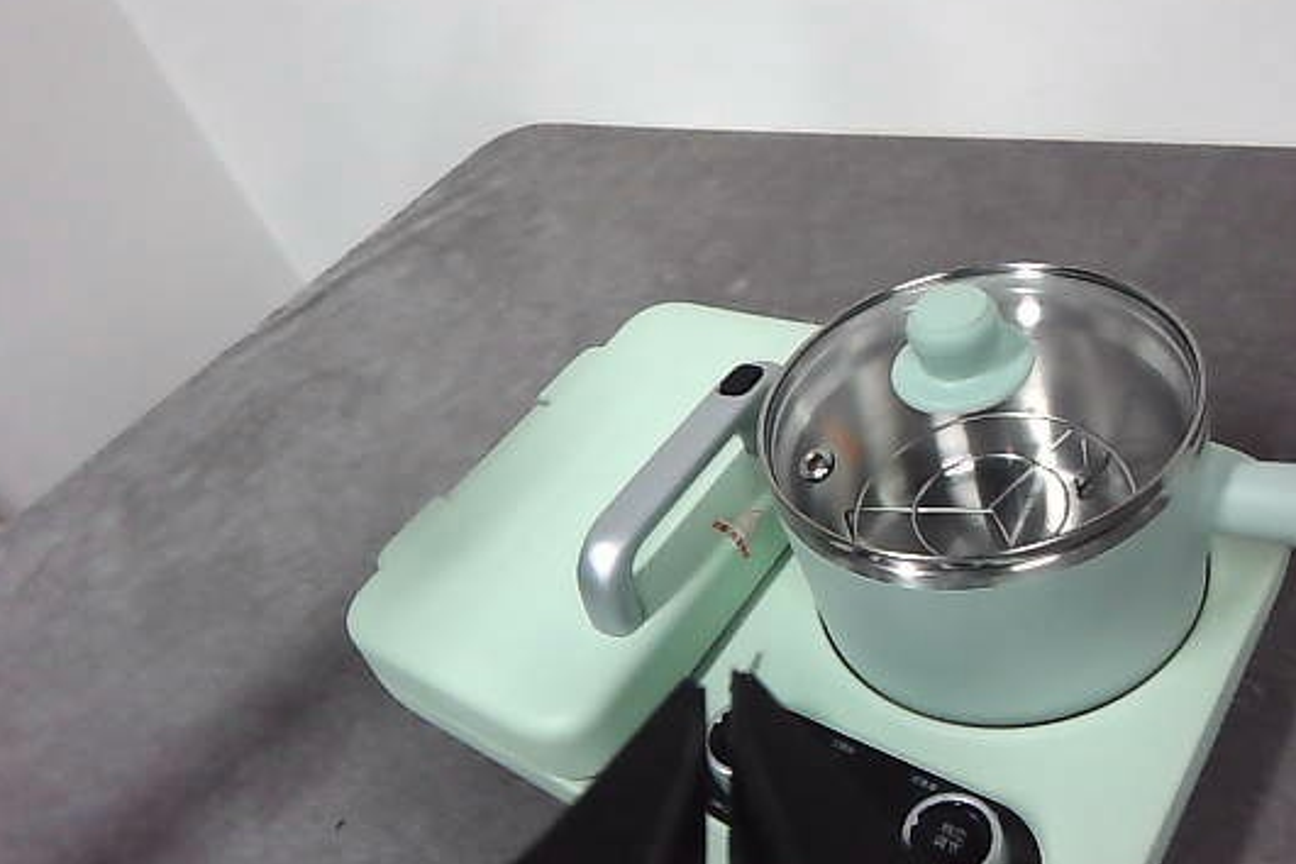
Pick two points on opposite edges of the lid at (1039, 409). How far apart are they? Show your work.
Real span ≈ 15.2 cm
Endpoints: (770, 475), (1202, 370)
Span in the image = √((1202 − 770)² + (475 − 370)²) = 445 px
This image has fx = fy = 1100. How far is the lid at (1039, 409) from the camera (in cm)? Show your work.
Distance = focal length × real span ÷ span in the image = 1100 × 15.2 ÷ 445 = 37.6 cm
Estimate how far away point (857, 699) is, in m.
0.43
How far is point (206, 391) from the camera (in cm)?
89.1
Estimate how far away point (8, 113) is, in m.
1.27
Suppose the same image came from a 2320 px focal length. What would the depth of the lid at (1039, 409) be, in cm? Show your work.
Distance = focal length × real span ÷ span in the image = 2320 × 15.2 ÷ 445 = 79.2 cm
